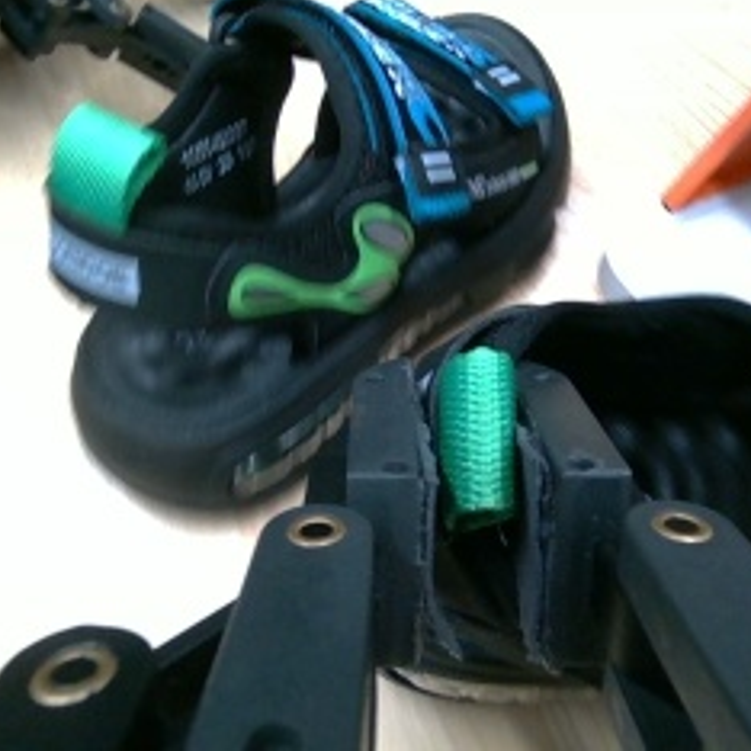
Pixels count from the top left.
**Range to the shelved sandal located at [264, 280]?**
146 millimeters

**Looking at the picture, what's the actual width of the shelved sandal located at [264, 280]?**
86 millimeters

